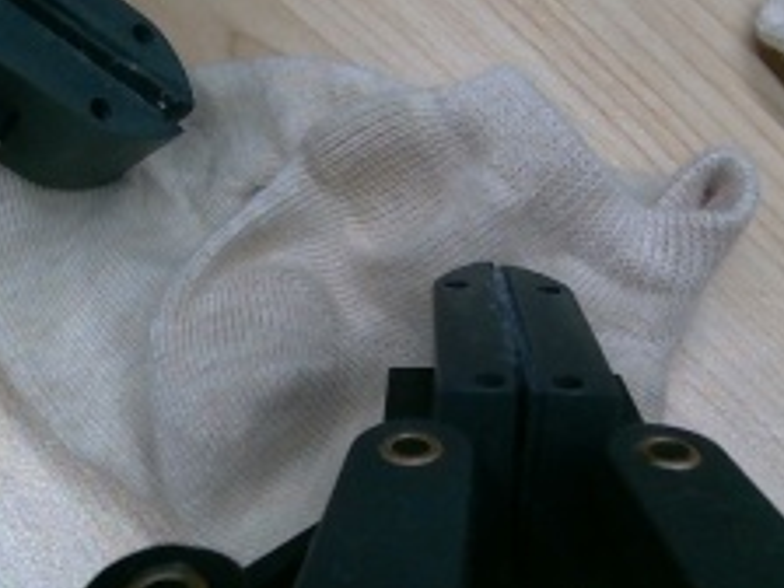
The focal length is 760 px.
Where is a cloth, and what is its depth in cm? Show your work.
Location: (201, 295)
Edges: (19, 387), (616, 175)
Apparent span = sqrt((616 - 19)^2 + (387 - 175)^2) = 634 px
Actual span ≈ 8.9 cm
Distance from the camera = focal length * actual span / apparent span = 760 * 8.9 / 634 = 10.7 cm
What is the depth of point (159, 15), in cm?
14.2
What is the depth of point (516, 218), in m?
0.10
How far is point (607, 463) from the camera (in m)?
0.07
